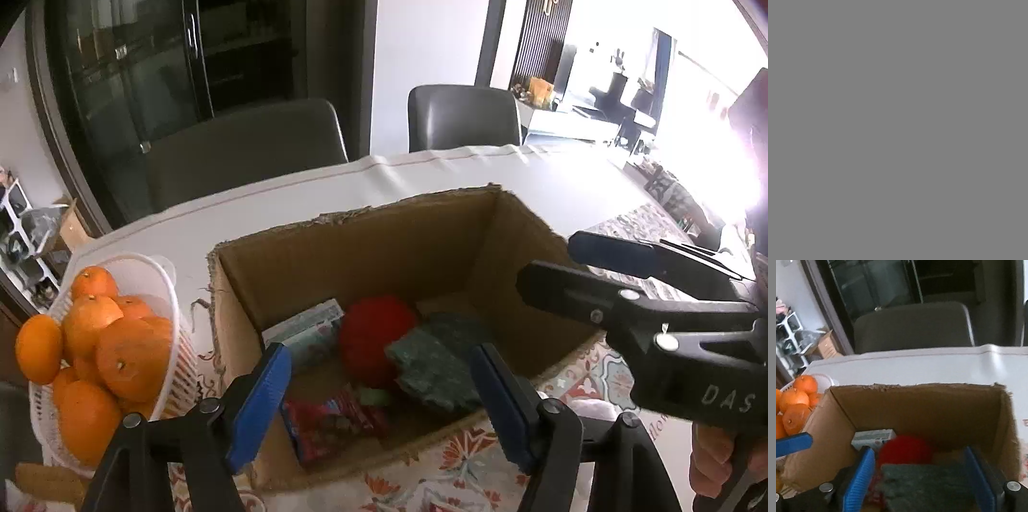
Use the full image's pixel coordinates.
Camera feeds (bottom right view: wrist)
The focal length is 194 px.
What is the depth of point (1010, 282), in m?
1.127
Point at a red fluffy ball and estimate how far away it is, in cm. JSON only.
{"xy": [905, 451], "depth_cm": 24.4}
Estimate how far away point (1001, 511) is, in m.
0.065
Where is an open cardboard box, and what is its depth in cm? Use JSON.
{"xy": [916, 399], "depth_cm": 22.6}
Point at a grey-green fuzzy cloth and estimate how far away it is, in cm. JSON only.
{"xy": [928, 493], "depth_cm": 20.8}
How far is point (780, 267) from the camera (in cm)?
105.5
